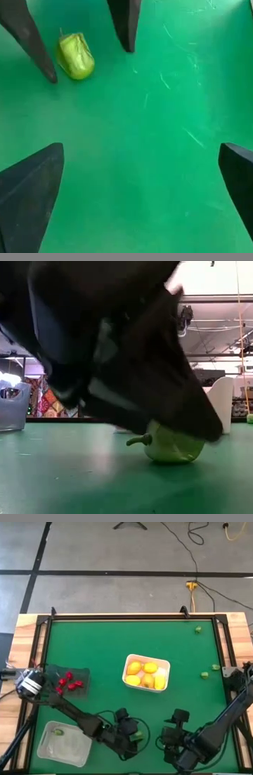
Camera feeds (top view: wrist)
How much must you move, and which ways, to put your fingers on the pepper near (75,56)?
Left 0.050 meters, up 0.032 meters, forward 0.099 meters.

